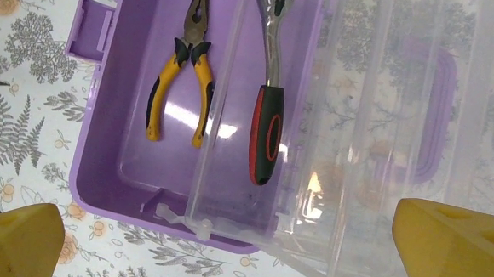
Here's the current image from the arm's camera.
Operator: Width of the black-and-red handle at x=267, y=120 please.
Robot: 0.8 in.
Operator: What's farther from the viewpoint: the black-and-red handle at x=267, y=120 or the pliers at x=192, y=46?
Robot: The pliers.
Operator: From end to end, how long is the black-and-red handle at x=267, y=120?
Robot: 2.6 in.
